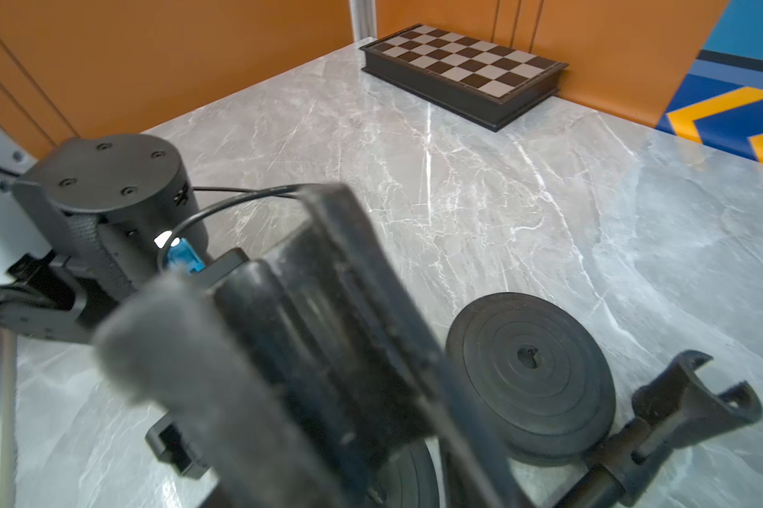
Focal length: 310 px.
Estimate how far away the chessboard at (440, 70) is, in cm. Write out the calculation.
Real span ~ 32.1 cm
Endpoints: (362, 47), (540, 100)
Apparent span = sqrt((540 - 362)**2 + (100 - 47)**2) = 186 px
Depth = focal length * real span / apparent span = 310 * 32.1 / 186 = 53.5 cm
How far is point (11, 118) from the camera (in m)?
0.471
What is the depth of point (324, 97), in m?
0.553
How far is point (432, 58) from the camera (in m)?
0.523
